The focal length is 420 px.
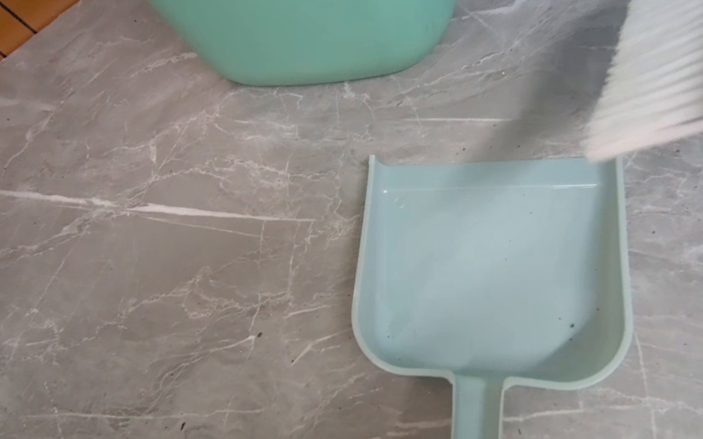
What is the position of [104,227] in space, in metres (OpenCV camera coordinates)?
(-0.163, 0.006, 0.302)

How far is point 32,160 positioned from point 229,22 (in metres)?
0.213

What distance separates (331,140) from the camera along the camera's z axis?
10.55 inches

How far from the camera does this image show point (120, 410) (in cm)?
24.6

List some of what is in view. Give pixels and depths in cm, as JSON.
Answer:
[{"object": "dustpan", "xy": [489, 263], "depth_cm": 20.6}]

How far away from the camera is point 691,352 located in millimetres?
162

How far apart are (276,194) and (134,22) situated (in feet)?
0.723

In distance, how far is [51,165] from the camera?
0.344 metres

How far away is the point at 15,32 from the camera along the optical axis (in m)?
0.446

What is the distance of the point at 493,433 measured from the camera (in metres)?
0.170

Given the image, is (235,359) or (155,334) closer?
(235,359)

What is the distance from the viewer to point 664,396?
16.0 cm

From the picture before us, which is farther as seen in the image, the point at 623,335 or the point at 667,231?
the point at 667,231

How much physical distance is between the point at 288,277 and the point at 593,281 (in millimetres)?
160

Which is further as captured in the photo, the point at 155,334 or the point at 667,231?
the point at 155,334

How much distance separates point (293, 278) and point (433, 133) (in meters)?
0.113

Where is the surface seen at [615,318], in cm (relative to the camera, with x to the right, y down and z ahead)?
(12.0, 4.2, 17.5)

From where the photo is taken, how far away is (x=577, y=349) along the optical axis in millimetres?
178
